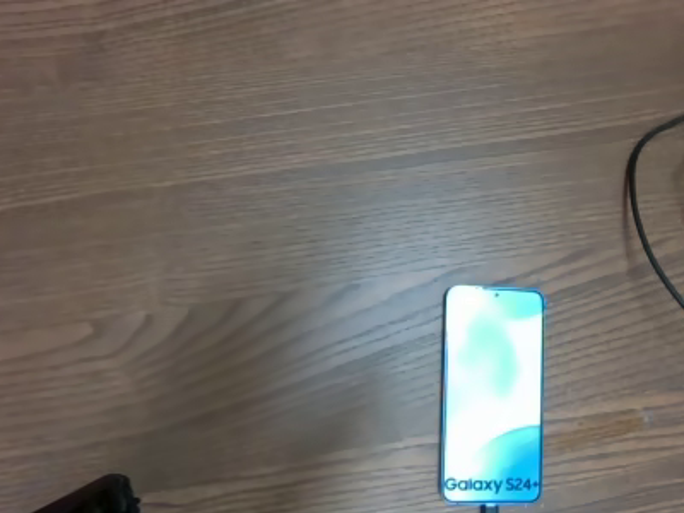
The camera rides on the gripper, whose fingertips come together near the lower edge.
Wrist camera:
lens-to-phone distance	41.2 cm.
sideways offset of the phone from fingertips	Right: 6.3 cm.
